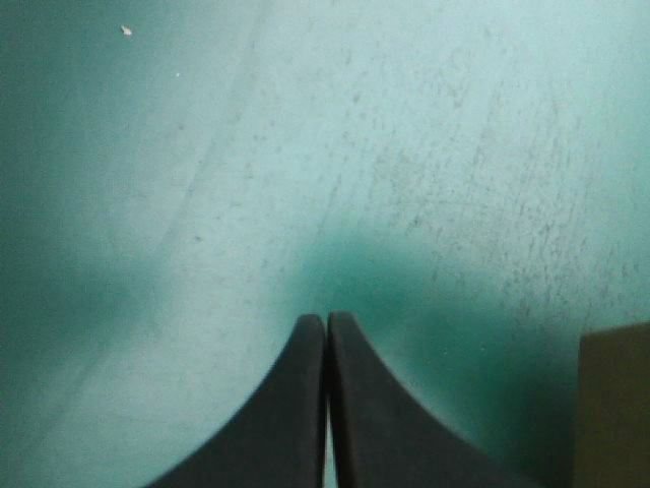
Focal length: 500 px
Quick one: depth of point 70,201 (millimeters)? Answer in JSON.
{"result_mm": 213}

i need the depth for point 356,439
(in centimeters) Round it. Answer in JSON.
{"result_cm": 7}

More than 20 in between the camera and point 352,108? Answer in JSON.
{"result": false}

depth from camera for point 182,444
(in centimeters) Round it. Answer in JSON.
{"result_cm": 23}

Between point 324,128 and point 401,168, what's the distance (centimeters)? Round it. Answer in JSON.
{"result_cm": 6}

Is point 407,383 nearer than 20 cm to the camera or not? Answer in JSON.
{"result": false}

